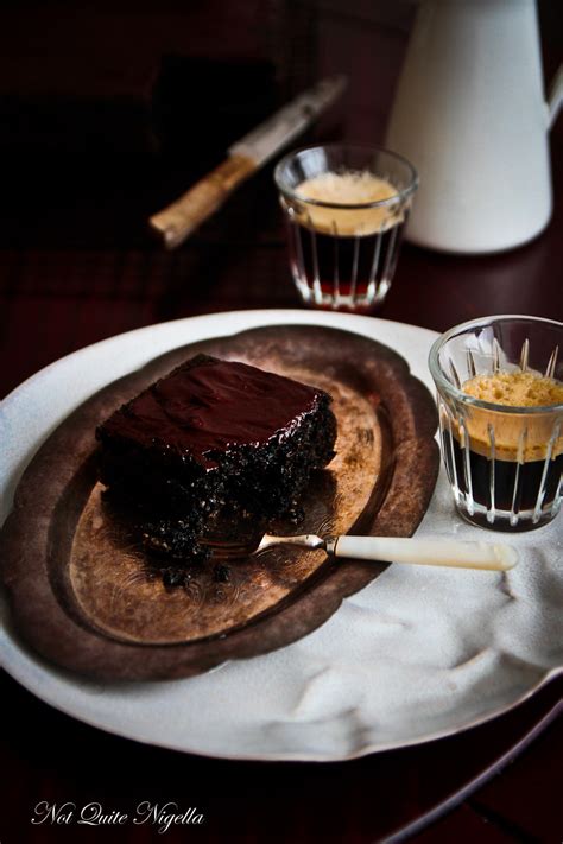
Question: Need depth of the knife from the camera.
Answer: It's 849 millimetres away.

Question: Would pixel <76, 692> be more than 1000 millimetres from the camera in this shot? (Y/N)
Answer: N.

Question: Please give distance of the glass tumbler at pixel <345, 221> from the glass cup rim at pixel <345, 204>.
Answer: It comes to 21 millimetres.

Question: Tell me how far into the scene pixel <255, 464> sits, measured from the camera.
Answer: I'd estimate 614 millimetres.

